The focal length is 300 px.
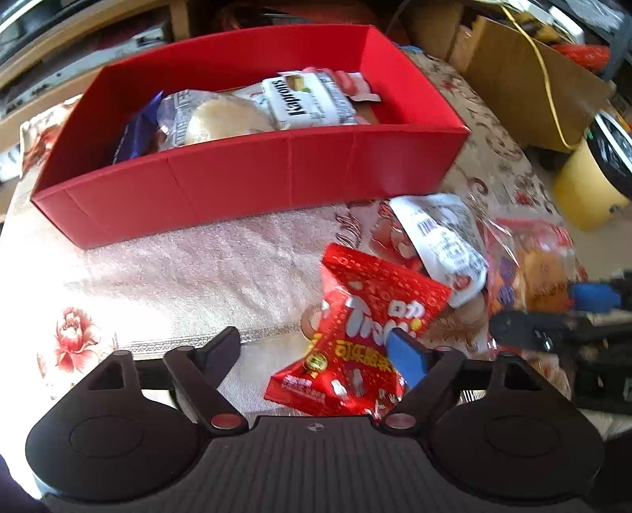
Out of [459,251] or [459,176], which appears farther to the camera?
[459,176]

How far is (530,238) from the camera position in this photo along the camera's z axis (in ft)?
0.390

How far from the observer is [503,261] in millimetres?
120

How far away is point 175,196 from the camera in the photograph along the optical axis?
0.511 feet

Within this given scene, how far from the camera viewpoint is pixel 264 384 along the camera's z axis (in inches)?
6.00

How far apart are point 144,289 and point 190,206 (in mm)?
62

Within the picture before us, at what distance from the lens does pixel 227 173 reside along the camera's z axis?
0.495 ft

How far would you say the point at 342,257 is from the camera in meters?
0.155

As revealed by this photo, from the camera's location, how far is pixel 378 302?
0.490 feet

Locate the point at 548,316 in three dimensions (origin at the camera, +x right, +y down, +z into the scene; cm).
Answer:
(9.6, 2.1, 9.4)

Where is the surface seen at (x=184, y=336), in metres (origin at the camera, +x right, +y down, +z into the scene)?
(-0.077, 0.041, 0.159)

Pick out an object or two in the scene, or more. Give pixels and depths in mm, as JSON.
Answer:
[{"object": "Trolli bag", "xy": [363, 336], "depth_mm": 143}]

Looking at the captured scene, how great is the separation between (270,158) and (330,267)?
0.215 ft

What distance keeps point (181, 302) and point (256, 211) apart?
76 mm

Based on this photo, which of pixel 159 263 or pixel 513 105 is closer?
pixel 159 263

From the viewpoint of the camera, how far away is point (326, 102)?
0.194 m

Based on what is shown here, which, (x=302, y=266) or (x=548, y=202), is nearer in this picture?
(x=302, y=266)

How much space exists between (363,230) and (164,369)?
0.152 metres
